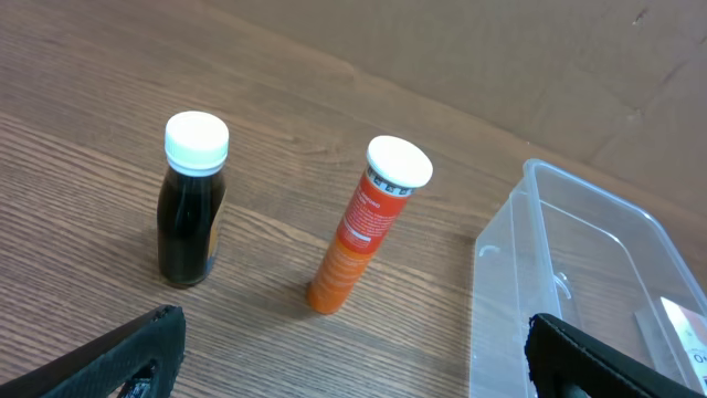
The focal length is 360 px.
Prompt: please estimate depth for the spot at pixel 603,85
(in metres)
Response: Close to 0.540 metres.

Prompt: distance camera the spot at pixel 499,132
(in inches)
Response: Somewhere near 23.3 inches.

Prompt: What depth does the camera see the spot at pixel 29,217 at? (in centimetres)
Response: Approximately 23.1 centimetres.

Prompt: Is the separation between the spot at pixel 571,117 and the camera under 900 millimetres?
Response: Yep

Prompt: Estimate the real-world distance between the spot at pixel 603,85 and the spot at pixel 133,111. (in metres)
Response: I'd say 0.627 metres.

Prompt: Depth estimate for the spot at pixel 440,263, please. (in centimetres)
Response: I'd say 33.0 centimetres.

